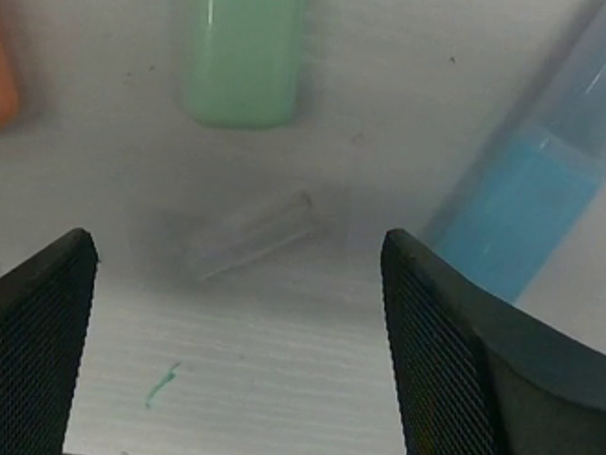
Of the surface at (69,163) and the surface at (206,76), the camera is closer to the surface at (206,76).
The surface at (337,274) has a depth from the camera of 0.186m.
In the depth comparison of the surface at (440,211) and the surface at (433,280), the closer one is the surface at (433,280).
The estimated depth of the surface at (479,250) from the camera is 0.167m.
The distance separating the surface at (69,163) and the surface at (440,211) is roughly 0.090m.
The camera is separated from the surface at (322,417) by 0.206m.
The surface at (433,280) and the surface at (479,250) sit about 0.052m from each other.
